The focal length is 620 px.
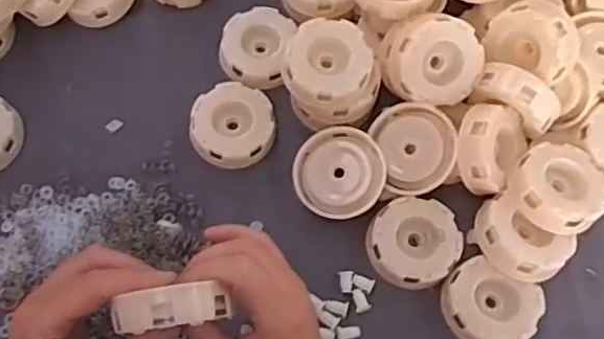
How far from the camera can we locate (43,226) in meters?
0.444

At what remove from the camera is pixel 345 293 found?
45.1 cm

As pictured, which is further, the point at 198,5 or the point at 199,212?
the point at 198,5

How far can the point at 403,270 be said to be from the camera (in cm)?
45.0

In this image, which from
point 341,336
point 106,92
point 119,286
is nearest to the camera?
point 119,286

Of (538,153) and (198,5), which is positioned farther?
(198,5)

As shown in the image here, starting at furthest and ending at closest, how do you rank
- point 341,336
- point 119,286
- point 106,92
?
point 106,92
point 341,336
point 119,286

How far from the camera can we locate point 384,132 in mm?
480

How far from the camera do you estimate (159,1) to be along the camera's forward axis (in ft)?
1.724

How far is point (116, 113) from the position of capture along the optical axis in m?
0.495

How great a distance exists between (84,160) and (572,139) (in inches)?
14.79

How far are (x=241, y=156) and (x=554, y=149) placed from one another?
0.748 feet

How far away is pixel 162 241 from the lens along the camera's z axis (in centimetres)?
44.4

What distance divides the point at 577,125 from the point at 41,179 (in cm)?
41.0

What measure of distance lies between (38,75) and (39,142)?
0.061 metres

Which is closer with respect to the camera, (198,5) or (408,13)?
(408,13)

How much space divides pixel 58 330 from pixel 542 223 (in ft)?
1.068

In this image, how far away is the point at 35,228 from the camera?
0.443 metres

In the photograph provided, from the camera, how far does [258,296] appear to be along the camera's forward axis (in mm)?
316

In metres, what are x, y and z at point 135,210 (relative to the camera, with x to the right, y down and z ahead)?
(-0.126, 0.031, 0.456)

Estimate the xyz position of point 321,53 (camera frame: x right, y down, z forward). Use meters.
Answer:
(0.014, -0.086, 0.465)

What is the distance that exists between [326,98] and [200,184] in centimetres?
11.6

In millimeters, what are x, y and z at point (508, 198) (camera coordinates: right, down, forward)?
(148, 21, 457)
